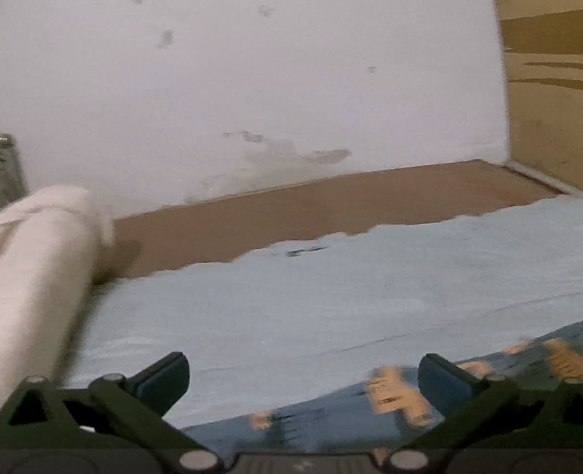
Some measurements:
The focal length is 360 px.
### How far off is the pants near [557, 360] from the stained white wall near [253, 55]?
roughly 134.1 cm

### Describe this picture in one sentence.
A black two-fingered gripper is in front of a bed-like surface with a pale blue sheet, next to a white wall with worn patches.

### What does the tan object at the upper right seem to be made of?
It seems to be made of cardboard.

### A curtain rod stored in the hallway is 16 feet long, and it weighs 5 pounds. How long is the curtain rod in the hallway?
16 feet

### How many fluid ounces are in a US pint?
There are 16 US fluid ounces in a US pint.

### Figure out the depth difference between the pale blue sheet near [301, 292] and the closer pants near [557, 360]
roughly 26.0 cm

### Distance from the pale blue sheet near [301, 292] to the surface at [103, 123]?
roughly 127.2 cm

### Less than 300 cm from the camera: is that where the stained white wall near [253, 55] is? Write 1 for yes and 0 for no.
1

